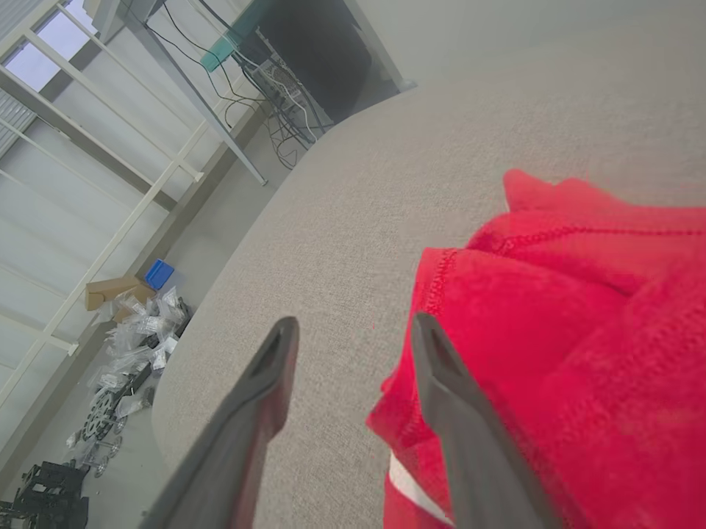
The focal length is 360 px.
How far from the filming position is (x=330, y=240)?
313mm

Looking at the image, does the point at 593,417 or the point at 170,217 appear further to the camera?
the point at 170,217

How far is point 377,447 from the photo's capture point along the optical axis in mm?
173

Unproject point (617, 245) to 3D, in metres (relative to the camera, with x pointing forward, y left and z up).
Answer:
(0.105, -0.076, 0.006)

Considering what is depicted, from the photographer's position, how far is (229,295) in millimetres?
400

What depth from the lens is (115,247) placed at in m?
1.920

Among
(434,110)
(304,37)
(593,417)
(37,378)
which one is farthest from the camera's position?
(37,378)

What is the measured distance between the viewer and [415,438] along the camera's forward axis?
107 mm

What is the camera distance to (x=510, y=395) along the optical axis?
4.10 inches

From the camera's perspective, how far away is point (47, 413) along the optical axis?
4.869 ft

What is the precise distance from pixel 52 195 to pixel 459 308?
2.261 metres

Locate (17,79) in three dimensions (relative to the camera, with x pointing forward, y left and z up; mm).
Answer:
(1595, 1486, 822)

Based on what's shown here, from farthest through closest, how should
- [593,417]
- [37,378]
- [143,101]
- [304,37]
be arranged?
[143,101]
[37,378]
[304,37]
[593,417]

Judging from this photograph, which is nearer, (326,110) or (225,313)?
(225,313)

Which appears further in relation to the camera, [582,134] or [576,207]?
[582,134]

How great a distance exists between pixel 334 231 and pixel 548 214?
0.212m

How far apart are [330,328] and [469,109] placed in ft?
0.674

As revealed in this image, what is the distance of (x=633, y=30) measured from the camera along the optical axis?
9.22 inches

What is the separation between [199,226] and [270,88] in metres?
0.934

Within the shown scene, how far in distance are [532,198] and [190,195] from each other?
7.336ft

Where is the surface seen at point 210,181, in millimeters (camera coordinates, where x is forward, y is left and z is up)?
(2160, 836, 485)

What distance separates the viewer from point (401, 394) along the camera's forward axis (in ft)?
0.395

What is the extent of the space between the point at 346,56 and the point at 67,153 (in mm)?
1432
